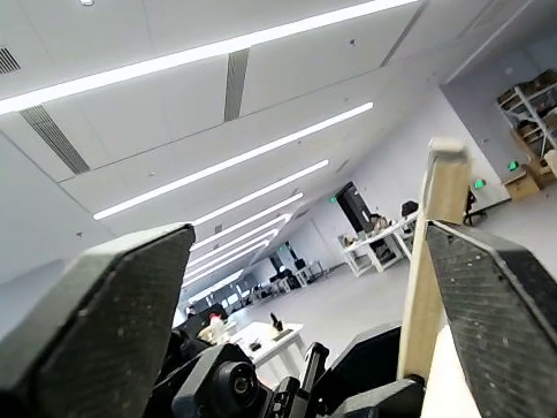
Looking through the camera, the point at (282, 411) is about 189 millimeters away.
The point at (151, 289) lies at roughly 78 millimeters from the camera.
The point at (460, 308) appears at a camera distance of 77 millimeters.
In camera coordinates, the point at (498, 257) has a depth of 63 millimeters.
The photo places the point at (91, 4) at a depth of 1758 millimeters.
